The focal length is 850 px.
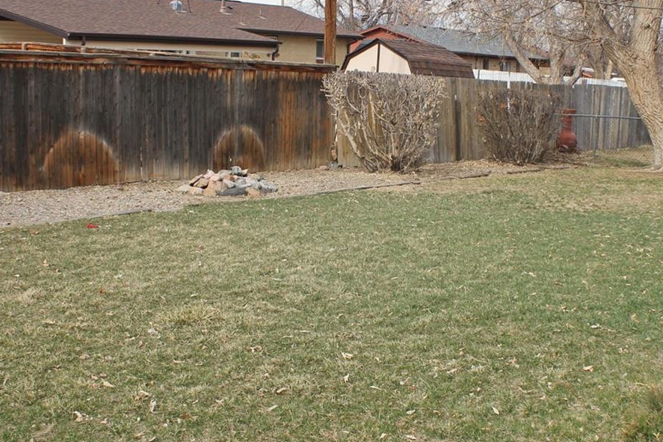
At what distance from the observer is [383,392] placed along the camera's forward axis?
15.7 feet

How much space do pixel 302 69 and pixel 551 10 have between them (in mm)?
6595

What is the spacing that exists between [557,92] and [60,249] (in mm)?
14616

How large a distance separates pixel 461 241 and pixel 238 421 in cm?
501

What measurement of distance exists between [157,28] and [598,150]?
12.5m

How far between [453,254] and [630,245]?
2.13 metres

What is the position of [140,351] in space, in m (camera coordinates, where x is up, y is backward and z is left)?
(-0.80, -5.36, 1.18)

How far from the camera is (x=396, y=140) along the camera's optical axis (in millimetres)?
15000

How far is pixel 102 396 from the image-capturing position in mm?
4651

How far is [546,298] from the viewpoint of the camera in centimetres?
669

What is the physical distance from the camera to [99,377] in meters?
4.92

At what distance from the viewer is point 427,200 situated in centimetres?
1219

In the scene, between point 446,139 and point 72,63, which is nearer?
point 72,63

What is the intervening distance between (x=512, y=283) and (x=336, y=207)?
4.33 metres

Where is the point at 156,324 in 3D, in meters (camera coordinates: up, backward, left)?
(-0.71, -5.91, 1.19)

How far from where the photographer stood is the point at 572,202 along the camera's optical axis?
1230cm

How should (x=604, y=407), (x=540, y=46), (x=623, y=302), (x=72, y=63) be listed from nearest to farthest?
(x=604, y=407)
(x=623, y=302)
(x=72, y=63)
(x=540, y=46)

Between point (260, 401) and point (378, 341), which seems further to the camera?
point (378, 341)

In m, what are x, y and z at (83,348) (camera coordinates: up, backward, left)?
(-0.79, -5.41, 1.55)

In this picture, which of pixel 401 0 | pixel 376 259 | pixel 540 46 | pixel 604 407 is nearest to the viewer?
pixel 604 407

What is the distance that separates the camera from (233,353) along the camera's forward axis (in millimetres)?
5362

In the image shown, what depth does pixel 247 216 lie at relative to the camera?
33.8ft

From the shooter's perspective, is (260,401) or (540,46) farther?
(540,46)
